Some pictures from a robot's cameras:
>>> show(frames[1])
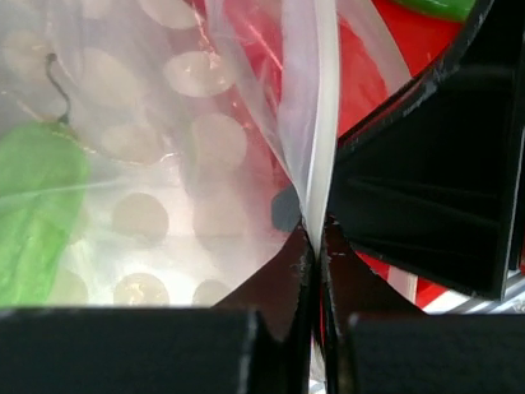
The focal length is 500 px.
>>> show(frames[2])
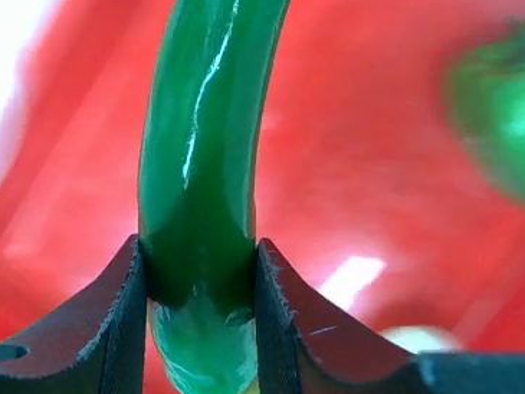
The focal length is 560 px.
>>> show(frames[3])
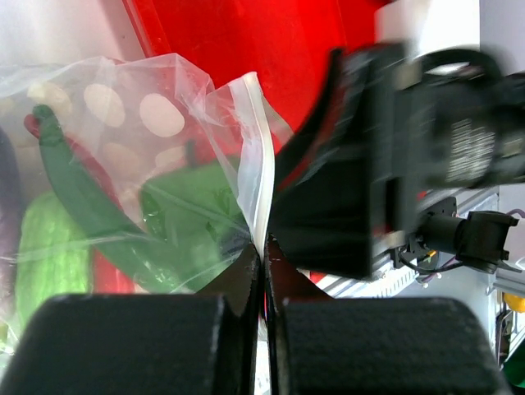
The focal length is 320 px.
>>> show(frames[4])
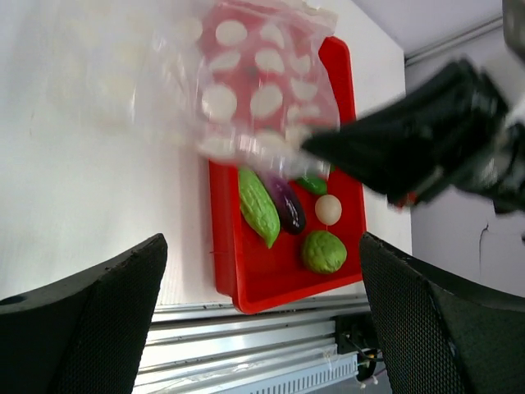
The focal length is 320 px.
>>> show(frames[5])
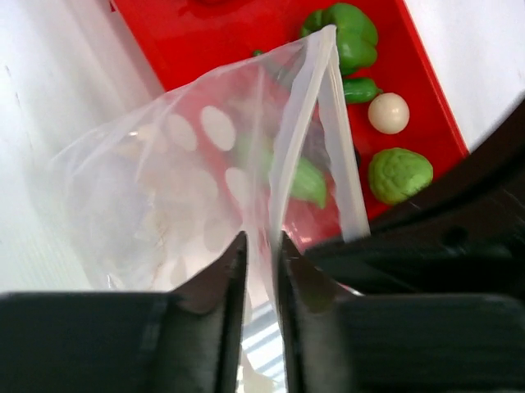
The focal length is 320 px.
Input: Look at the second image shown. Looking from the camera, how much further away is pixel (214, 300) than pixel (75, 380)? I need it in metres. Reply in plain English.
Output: Pixel (214, 300) is 0.08 metres farther back.
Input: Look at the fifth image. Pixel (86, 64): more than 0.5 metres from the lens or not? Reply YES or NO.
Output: NO
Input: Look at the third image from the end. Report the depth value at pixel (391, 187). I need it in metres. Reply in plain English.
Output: I'd estimate 0.13 metres.
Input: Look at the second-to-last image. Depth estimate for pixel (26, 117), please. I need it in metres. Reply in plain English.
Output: 0.32 metres from the camera.
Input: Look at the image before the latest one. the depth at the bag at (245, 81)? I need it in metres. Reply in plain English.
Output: Around 0.23 metres.
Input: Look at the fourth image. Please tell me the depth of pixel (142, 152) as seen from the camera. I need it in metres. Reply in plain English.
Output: About 0.40 metres from the camera.
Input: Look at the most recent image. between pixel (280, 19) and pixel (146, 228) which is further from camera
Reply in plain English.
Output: It's pixel (280, 19).
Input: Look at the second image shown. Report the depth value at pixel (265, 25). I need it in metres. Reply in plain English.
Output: Roughly 0.12 metres from the viewpoint.
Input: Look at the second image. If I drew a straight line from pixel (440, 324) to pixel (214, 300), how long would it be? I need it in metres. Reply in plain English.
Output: Roughly 0.24 metres.
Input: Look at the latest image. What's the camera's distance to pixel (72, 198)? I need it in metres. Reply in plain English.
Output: It's 0.31 metres away.
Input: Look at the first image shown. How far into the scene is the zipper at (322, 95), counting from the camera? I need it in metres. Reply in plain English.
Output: Somewhere near 0.14 metres.
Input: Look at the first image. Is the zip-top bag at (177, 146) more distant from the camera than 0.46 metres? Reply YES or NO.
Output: NO
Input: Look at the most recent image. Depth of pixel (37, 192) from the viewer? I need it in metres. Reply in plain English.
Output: Pixel (37, 192) sits about 0.30 metres away.
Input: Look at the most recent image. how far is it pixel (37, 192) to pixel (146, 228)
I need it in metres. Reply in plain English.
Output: I'd say 0.10 metres.
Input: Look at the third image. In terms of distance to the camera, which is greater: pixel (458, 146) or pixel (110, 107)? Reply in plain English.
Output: Pixel (110, 107).
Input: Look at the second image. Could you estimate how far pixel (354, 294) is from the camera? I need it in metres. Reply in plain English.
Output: Looks like 0.34 metres.
